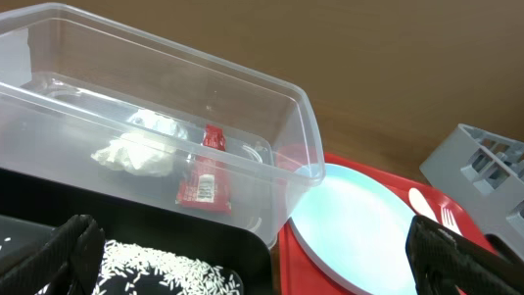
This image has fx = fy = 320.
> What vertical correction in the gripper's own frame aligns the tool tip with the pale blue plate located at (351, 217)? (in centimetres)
The up/down move of the end effector in its own frame that lines it up with the pale blue plate located at (351, 217) is 20.0 centimetres down.
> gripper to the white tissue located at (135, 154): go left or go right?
In the photo, the white tissue located at (135, 154) is found to the left of the gripper.
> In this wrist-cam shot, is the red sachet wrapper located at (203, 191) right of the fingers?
no
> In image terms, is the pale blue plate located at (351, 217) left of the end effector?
no
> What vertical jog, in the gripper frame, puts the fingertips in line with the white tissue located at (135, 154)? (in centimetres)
For the arm to point straight at the white tissue located at (135, 154), its up/down shift in the gripper frame is 5.8 centimetres down.
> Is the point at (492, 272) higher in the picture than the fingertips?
No.
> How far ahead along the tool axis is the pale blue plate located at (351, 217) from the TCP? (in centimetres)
Measured along the approach axis, the fingertips are short of the pale blue plate located at (351, 217) by 21.9 centimetres.
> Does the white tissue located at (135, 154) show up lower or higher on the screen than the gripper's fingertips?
The white tissue located at (135, 154) is higher in the picture.
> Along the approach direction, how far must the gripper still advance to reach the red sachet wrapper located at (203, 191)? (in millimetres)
The remaining forward travel before the fingers are even with the red sachet wrapper located at (203, 191) is 137 millimetres.
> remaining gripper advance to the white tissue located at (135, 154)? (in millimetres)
The gripper's remaining advance to be level with the white tissue located at (135, 154) is 135 millimetres.
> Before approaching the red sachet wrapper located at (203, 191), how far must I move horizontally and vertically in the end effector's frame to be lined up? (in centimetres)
The alignment correction needed for the red sachet wrapper located at (203, 191) in gripper coordinates is 4.2 centimetres left and 9.5 centimetres down.
